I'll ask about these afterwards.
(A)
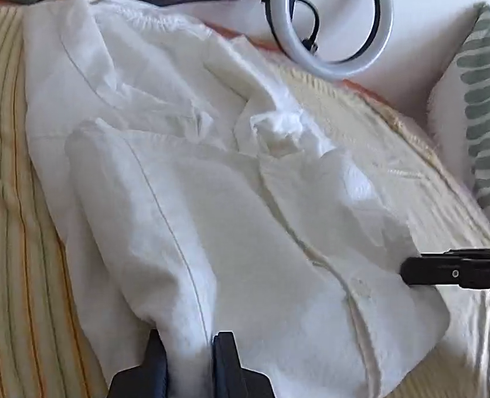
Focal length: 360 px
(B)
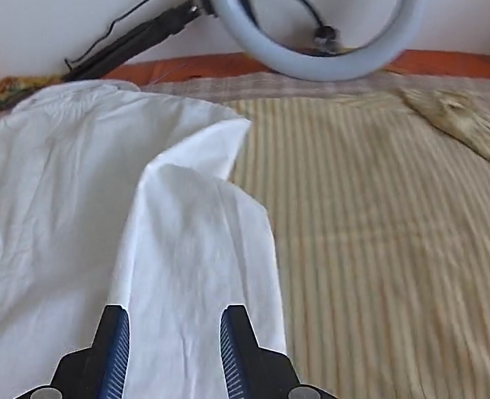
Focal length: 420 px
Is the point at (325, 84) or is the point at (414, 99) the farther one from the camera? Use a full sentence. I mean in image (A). Measured from the camera, the farther of the point at (325, 84) and the point at (414, 99) is the point at (414, 99).
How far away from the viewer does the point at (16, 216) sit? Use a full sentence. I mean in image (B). The camera sees the point at (16, 216) at a depth of 13 inches.
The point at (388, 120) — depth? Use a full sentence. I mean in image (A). From the lens, the point at (388, 120) is about 22 inches away.
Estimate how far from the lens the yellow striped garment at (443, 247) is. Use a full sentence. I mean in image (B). Along the camera's viewing axis, the yellow striped garment at (443, 247) is 11 inches out.
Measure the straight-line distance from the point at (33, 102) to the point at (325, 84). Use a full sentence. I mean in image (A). Between the point at (33, 102) and the point at (325, 84), the distance is 16 inches.
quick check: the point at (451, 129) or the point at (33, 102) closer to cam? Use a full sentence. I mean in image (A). In the comparison between the point at (451, 129) and the point at (33, 102), the closer to the camera is the point at (33, 102).
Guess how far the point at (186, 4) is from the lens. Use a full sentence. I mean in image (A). Seen from the camera, the point at (186, 4) lies at a depth of 17 inches.
